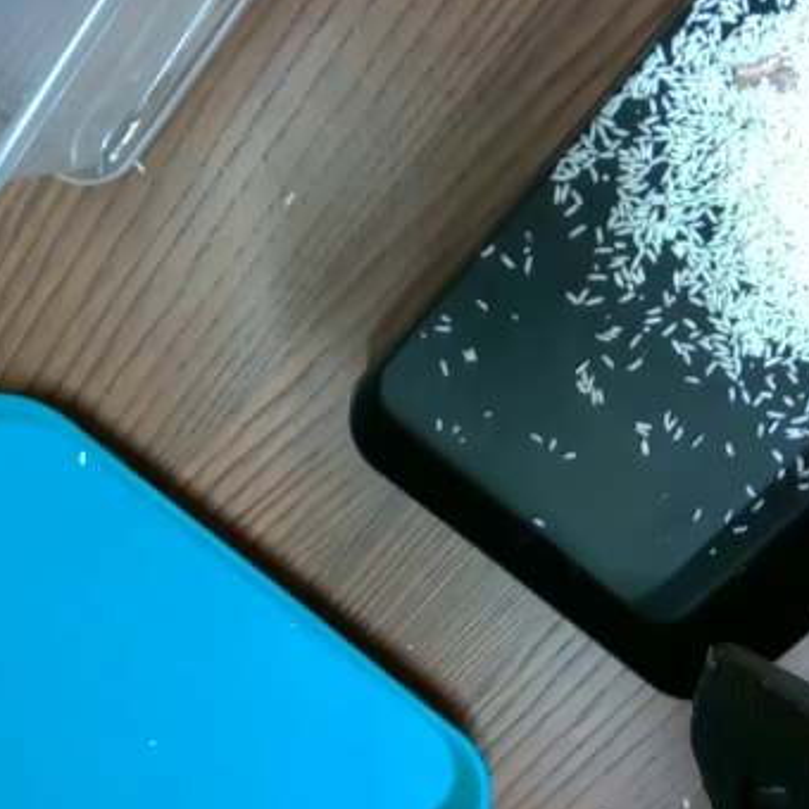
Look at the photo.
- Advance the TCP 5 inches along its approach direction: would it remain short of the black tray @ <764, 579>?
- yep
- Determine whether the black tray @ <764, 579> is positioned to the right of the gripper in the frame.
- yep
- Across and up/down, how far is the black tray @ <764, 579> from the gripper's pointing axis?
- right 7.0 inches; down 4.9 inches
